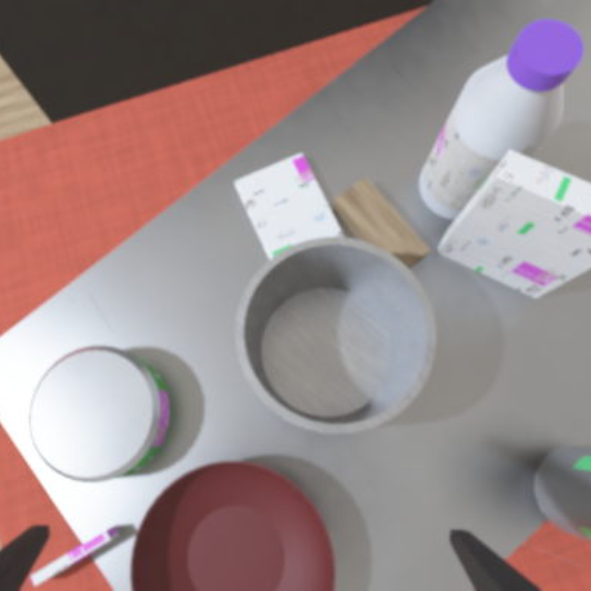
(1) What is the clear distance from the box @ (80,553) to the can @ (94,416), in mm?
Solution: roughly 29 mm
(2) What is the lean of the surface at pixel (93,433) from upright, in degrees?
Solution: roughly 90 degrees
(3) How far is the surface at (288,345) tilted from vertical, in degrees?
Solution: roughly 90 degrees
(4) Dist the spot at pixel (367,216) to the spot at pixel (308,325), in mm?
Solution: roughly 86 mm
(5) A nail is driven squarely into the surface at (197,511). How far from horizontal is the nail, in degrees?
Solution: roughly 65 degrees
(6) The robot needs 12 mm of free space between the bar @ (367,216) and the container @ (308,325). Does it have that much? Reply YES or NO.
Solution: YES
